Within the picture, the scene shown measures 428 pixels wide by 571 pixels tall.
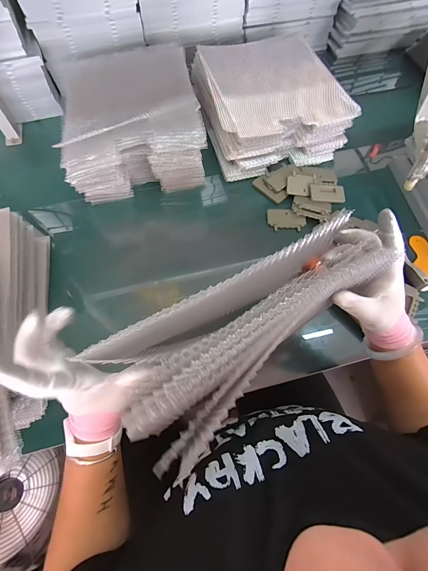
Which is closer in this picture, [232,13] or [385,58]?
[232,13]

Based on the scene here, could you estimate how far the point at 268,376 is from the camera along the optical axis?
0.590 m

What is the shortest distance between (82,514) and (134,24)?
98.5 cm

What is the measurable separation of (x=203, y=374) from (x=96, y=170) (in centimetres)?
48.9

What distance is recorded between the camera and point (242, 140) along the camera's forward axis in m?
0.596

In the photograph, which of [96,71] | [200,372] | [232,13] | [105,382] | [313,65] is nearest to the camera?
[200,372]

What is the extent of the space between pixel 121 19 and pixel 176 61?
0.687 ft

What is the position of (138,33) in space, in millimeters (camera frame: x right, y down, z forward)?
(-190, -637, 732)

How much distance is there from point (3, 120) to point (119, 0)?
0.391 metres

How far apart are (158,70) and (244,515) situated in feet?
2.531

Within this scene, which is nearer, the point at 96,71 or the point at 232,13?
the point at 96,71

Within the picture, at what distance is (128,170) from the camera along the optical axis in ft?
2.214

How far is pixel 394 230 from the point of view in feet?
1.044

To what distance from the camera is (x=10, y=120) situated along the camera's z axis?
74.3 centimetres

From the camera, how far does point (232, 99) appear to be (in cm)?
63.2

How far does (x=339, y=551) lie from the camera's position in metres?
0.081

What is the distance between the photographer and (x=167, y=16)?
0.731 m

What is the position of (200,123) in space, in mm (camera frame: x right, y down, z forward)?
(-26, -320, 570)

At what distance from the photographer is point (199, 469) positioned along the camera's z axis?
298 millimetres

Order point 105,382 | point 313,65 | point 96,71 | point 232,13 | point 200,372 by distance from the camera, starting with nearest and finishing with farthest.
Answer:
point 200,372
point 105,382
point 96,71
point 313,65
point 232,13

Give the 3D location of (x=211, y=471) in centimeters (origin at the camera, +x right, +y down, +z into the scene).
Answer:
(-0.2, 18.6, 29.1)

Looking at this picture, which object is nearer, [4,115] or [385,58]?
[4,115]

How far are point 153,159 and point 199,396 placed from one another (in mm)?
499
